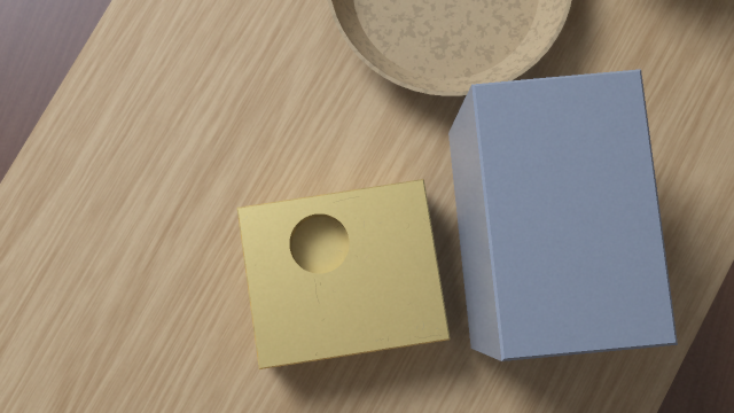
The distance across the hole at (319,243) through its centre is 2.1 centimetres.
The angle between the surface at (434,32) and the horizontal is 0 deg.
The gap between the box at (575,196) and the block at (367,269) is 0.9 centimetres.
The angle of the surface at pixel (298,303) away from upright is 90 deg.
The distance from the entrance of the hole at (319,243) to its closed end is 0.9 centimetres.
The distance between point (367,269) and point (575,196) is 8.1 centimetres.
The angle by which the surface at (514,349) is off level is 0 deg.
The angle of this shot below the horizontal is 83 deg.
